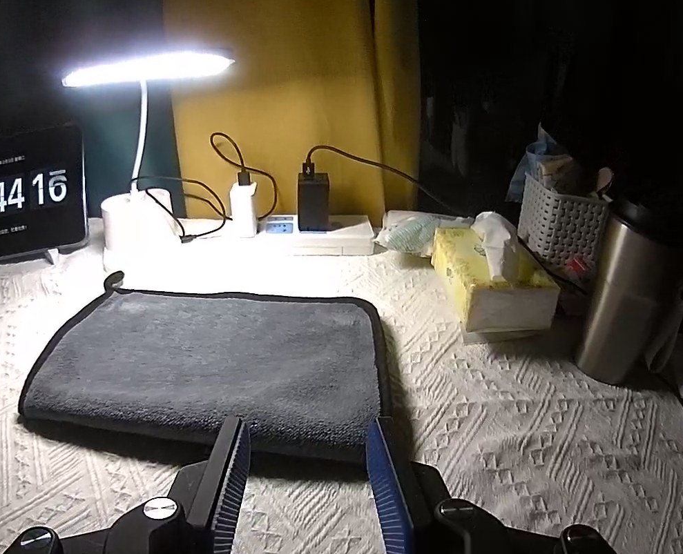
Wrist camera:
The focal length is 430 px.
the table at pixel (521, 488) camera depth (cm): 25.4
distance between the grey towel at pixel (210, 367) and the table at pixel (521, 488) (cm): 26.1
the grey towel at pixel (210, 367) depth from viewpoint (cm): 33.4
